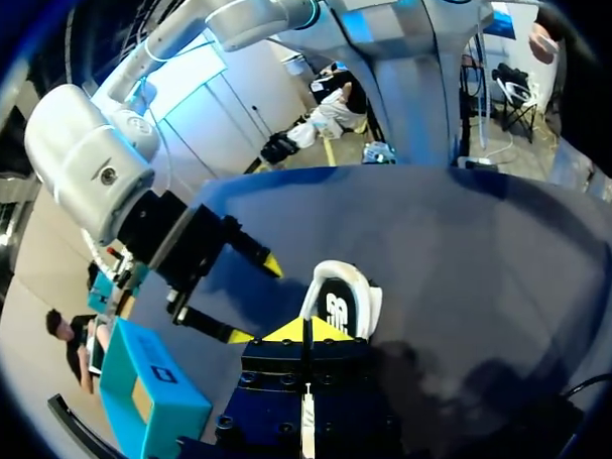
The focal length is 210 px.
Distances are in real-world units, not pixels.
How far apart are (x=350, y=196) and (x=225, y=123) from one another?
2.08m

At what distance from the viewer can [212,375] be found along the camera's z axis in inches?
13.28

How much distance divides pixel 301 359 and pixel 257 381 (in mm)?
20

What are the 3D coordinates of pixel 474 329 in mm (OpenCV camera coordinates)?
(240, 140, 208)

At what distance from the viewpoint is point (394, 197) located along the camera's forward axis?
0.41m

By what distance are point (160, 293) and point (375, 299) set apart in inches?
27.07

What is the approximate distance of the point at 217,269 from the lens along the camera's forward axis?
20.38 inches

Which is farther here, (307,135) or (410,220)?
(307,135)

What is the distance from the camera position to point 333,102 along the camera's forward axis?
1.88 metres

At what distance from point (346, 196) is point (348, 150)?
1.63 metres

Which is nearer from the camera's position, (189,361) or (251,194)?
(189,361)

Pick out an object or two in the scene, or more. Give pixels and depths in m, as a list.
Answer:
- shoe (342, 297): 0.255 m

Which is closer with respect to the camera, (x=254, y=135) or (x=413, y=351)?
(x=413, y=351)

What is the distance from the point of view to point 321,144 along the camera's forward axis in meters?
2.21

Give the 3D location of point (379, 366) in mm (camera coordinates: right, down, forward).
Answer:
(104, 194, 245)

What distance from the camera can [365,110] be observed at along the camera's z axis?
176.3 centimetres

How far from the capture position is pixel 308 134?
224.5 cm

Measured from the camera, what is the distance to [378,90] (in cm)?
60.4
